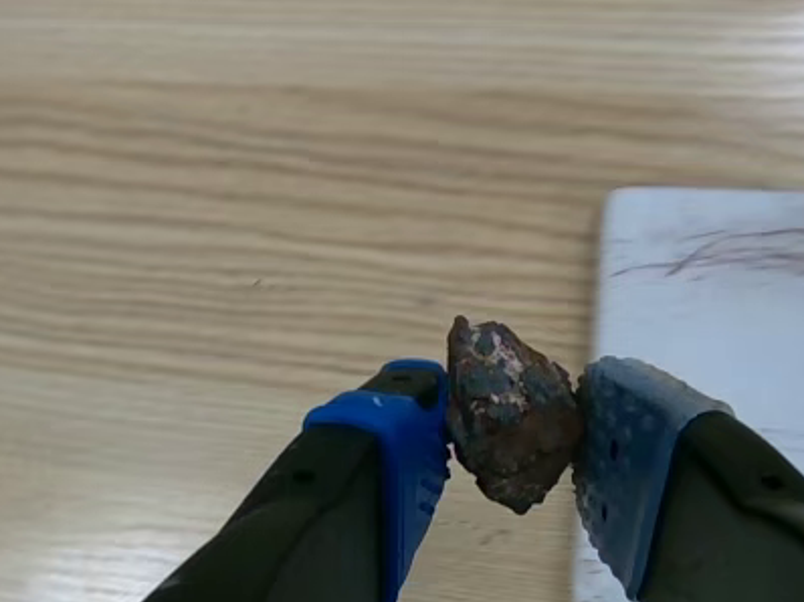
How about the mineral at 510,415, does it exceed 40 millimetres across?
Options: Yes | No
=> No
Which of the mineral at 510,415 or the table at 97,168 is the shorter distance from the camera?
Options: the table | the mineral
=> the mineral
